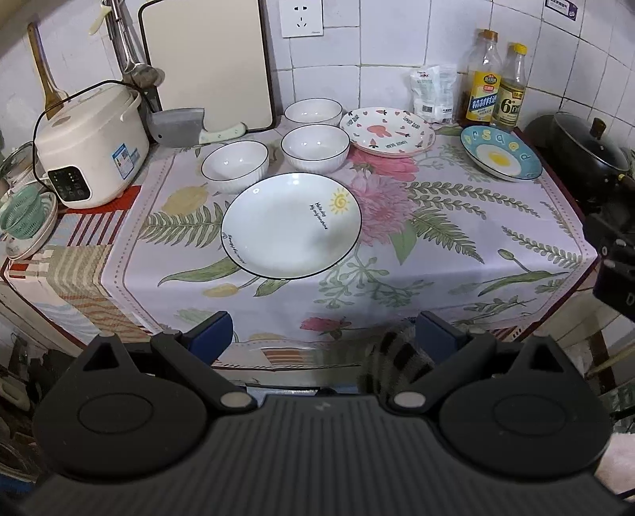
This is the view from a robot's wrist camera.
Operator: How far into the scene is pixel (172,18), counting from the camera? Give it in cm. Tell me briefly.
Robot: Somewhere near 42.9 cm.
Operator: whether pixel (345,52) is farther from the viewer than pixel (332,161)
True or false?
Robot: True.
Operator: For this image, determine the depth of pixel (223,114). Give it in cm. Tell me briefly.
Robot: About 60.3 cm from the camera.
Operator: I wonder if pixel (258,103) is further away from the camera than pixel (414,254). True or false?
Robot: True.
